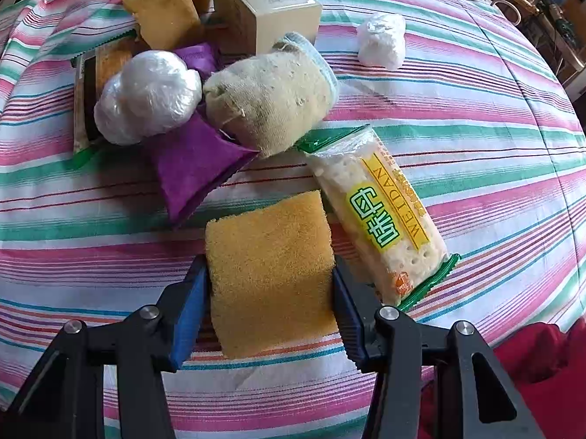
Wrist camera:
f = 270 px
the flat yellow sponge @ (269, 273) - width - 5.2 centimetres
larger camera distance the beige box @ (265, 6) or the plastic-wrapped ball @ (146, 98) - the beige box
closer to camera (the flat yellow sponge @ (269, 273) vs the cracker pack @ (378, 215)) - the flat yellow sponge
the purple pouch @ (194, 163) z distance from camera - 12.4 centimetres
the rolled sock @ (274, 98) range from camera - 12.4 centimetres
